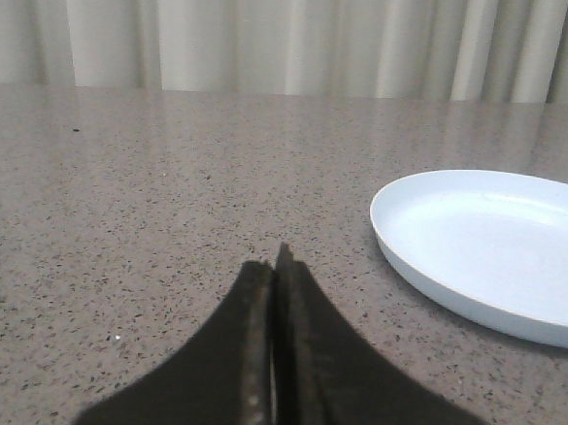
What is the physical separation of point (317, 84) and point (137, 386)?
65.1 centimetres

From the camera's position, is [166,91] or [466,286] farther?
[166,91]

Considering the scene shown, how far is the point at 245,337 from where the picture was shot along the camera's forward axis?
8.2cm

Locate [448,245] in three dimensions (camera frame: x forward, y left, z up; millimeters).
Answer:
(308, -105, -21)

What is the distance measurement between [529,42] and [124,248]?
2.040 ft

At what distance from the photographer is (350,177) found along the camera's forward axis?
0.409 m

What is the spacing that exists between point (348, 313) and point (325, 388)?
18.0 centimetres

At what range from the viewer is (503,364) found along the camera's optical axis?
0.218 m

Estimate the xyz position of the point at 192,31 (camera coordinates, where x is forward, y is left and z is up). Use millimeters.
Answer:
(639, 125, 247)

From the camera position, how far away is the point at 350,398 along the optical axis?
6.6 centimetres

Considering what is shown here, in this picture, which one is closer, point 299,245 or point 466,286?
point 466,286

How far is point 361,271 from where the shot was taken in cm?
27.9

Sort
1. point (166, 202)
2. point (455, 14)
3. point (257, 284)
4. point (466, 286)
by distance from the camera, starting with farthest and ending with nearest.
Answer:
1. point (455, 14)
2. point (166, 202)
3. point (466, 286)
4. point (257, 284)

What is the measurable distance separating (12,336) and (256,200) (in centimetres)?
18.4

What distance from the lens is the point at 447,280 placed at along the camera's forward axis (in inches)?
10.75

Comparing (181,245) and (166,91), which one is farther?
(166,91)

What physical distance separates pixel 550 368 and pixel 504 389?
0.029 meters

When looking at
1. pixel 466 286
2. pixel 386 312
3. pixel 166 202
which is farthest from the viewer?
pixel 166 202

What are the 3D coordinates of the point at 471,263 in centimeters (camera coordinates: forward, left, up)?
(29.1, -11.2, -3.0)

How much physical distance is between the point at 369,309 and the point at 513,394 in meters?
0.072

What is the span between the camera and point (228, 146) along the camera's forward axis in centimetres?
47.0

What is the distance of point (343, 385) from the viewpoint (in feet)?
0.226

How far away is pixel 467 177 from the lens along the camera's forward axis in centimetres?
37.4
